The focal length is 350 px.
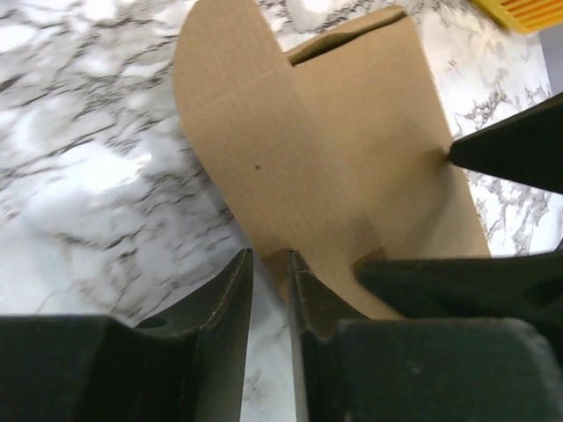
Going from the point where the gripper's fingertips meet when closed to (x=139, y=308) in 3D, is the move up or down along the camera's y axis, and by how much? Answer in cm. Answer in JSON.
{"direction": "down", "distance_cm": 2.0}

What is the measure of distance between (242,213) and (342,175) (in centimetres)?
4.4

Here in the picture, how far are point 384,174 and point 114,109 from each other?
0.392 ft

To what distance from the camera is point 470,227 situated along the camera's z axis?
201 mm

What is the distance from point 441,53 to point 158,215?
0.282 m

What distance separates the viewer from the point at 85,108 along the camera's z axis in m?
0.136

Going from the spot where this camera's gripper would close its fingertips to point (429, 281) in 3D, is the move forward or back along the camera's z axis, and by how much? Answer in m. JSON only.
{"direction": "back", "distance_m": 0.041}

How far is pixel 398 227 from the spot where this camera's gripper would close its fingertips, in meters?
0.062

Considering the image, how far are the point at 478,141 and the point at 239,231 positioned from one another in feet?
0.419

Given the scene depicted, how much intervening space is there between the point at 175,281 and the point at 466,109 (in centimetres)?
30.3

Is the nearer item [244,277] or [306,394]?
[306,394]

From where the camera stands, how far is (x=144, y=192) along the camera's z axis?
0.147 meters

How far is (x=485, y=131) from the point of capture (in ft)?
0.544

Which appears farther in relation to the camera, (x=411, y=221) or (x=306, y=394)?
(x=411, y=221)

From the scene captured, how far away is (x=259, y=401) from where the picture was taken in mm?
172

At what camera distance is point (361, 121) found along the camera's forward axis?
14.9 cm

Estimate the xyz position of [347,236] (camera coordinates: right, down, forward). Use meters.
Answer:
(0.027, 0.009, 0.147)

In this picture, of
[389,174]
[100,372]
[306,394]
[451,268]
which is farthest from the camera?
[389,174]

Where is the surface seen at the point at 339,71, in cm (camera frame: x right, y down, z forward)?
(2.4, -6.0, 14.4)

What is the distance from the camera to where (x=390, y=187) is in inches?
6.19

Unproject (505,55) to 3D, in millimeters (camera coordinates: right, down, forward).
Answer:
(246, -177, 379)

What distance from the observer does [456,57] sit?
0.313 m

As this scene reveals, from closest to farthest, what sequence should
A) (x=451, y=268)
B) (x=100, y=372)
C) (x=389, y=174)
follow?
1. (x=100, y=372)
2. (x=451, y=268)
3. (x=389, y=174)

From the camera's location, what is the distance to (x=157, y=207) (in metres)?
0.149

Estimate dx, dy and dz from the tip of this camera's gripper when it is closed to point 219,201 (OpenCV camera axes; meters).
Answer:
(-0.025, -0.025, 0.018)

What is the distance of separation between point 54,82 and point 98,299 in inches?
3.35

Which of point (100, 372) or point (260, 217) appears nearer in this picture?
point (100, 372)
